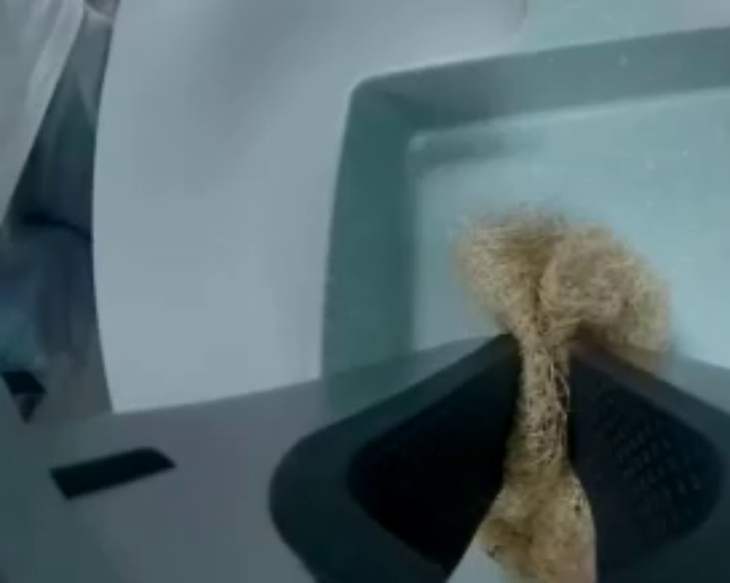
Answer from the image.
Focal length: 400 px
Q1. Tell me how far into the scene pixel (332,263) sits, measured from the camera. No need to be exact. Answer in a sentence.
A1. The camera is separated from pixel (332,263) by 0.12 meters.

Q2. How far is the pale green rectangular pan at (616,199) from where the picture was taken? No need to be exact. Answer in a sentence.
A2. By my estimate, the pale green rectangular pan at (616,199) is 0.10 meters from the camera.

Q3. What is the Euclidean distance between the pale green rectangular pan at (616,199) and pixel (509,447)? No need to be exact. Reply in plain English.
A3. Straight-line distance, the pale green rectangular pan at (616,199) to pixel (509,447): 0.08 meters.

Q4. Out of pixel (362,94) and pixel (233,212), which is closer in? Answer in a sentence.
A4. Depth-wise, of pixel (362,94) and pixel (233,212), the nearer is pixel (362,94).

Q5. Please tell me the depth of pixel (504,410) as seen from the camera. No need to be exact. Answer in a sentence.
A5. By my estimate, pixel (504,410) is 0.11 meters from the camera.

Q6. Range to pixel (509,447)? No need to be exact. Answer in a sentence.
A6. Along the camera's viewing axis, pixel (509,447) is 0.11 meters out.

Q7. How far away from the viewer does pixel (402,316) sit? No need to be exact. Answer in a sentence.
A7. The distance between the lens and pixel (402,316) is 0.14 meters.

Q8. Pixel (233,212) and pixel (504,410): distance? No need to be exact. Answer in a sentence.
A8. The distance of pixel (233,212) from pixel (504,410) is about 0.14 meters.

